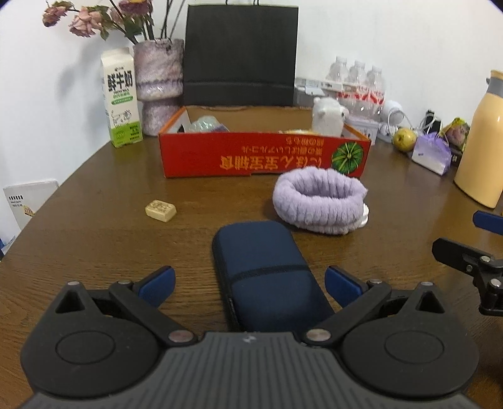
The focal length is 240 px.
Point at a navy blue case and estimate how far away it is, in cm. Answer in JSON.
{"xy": [264, 271], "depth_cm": 16.5}
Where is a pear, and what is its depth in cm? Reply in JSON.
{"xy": [405, 138], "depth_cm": 50.0}
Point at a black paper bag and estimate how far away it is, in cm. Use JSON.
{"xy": [240, 57], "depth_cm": 43.7}
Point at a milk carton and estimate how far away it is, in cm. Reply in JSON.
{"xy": [121, 98], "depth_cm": 41.4}
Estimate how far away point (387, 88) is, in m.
0.58
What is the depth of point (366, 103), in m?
0.56
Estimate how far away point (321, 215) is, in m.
0.21
